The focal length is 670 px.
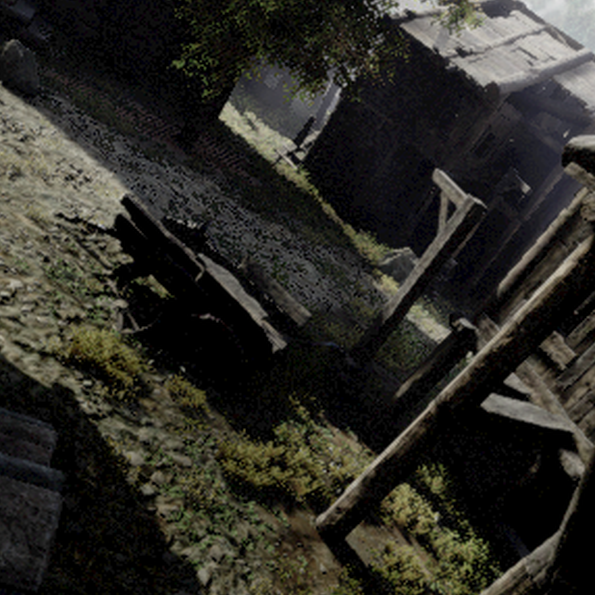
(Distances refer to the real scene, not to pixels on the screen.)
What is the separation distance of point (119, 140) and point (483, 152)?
1346cm

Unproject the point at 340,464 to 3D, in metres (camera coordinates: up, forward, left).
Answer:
(-2.59, 10.00, -0.67)

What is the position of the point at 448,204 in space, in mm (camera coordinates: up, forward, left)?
(1569, 11584, -2628)

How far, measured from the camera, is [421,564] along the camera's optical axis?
9.00 m

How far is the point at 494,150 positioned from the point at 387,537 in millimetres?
19130

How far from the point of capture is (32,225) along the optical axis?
1084 cm

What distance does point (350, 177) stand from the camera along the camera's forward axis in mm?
25732

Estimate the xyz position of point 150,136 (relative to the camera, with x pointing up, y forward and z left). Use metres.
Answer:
(4.43, 19.53, 4.05)

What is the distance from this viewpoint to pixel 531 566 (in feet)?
19.4

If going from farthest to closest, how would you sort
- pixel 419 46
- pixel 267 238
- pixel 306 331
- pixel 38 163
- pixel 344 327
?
pixel 419 46, pixel 267 238, pixel 344 327, pixel 306 331, pixel 38 163

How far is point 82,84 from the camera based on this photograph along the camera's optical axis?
20.1 m

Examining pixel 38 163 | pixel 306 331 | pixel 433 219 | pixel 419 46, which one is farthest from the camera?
pixel 433 219

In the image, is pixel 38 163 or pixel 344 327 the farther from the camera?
pixel 344 327

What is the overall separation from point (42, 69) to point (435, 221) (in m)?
16.6

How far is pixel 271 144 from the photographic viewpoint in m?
31.8

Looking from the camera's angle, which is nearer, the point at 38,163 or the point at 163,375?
the point at 163,375

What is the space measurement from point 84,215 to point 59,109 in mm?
5147

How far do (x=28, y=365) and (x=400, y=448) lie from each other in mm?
4467

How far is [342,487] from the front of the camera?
9.81m

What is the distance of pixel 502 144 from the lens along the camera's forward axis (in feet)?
82.7

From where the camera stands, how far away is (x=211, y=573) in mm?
6767

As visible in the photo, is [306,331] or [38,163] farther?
[306,331]

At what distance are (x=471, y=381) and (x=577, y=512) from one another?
7.97 feet
